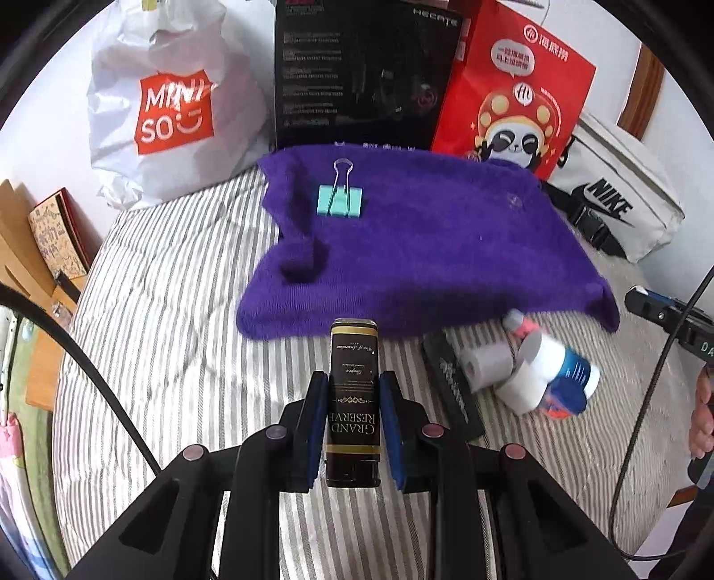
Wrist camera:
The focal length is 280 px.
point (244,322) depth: 18.0 centimetres
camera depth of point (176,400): 15.5 centimetres
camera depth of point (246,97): 20.9 centimetres
